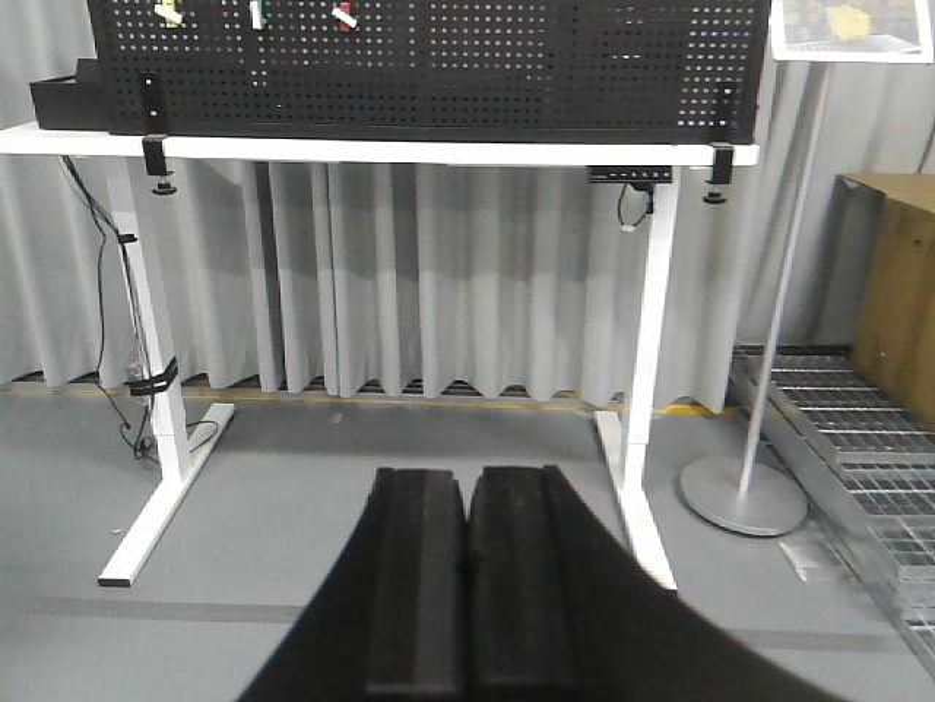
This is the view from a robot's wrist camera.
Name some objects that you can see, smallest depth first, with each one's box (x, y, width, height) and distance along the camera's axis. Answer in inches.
1. black perforated panel: [89, 0, 679, 143]; 42.7 in
2. black box: [31, 58, 79, 74]; 44.9 in
3. metal wire rack: [732, 351, 203, 325]; 59.3 in
4. white floor stand: [679, 63, 152, 474]; 64.9 in
5. cardboard box: [846, 174, 89, 252]; 68.1 in
6. gray curtain: [0, 0, 935, 408]; 76.2 in

